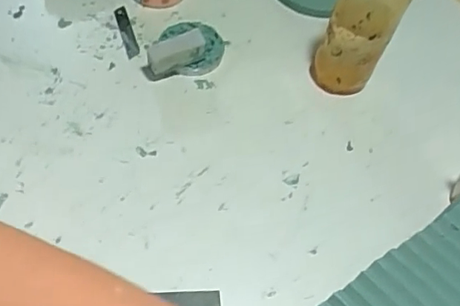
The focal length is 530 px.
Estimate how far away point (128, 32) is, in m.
0.685
